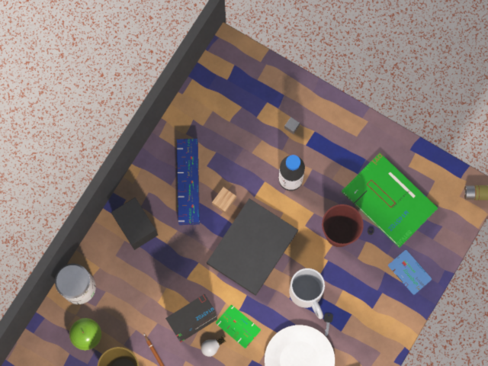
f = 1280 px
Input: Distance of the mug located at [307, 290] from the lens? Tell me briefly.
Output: Roughly 2.79 meters from the viewpoint.
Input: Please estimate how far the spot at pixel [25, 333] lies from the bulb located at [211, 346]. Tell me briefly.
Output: roughly 0.41 meters
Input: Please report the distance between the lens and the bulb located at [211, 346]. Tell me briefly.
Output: Its depth is about 2.73 meters.
